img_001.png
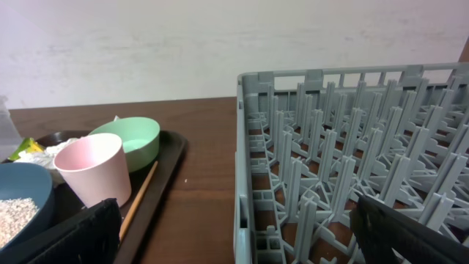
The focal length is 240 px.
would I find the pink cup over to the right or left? left
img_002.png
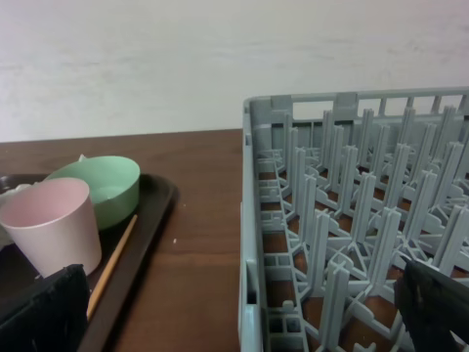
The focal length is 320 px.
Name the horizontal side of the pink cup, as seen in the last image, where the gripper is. right
